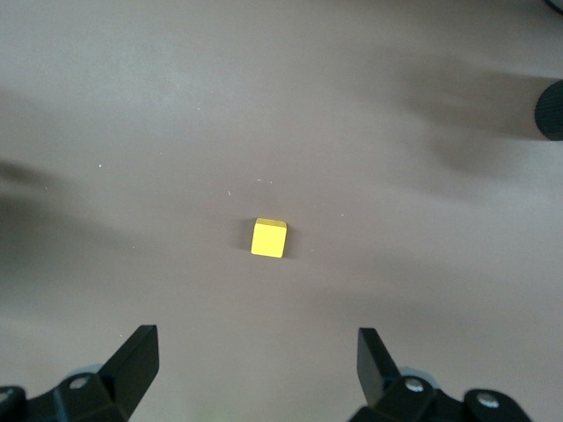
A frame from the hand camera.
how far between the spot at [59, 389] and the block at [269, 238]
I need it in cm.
43.0 cm
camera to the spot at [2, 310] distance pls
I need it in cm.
60.9 cm
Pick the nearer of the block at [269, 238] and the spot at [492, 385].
the block at [269, 238]
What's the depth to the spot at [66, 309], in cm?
60.7 cm
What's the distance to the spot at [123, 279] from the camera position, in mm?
596 mm
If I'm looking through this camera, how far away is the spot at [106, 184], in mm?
566 mm
